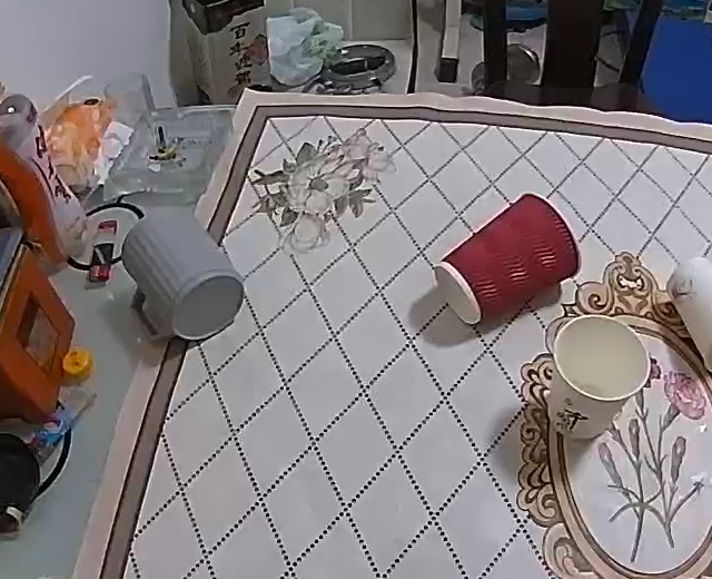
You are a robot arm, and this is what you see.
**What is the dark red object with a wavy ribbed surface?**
A cup lying on its side.

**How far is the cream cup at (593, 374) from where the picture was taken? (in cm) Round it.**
48 cm

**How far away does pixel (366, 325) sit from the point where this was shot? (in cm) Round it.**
62 cm

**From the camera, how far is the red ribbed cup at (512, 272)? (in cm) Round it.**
57 cm

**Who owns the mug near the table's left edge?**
Can't tell from the photo.

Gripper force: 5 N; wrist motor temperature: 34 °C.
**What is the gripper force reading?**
5 N

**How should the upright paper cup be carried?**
Gently, keeping it level.

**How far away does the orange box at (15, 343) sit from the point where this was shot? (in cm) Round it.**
53 cm

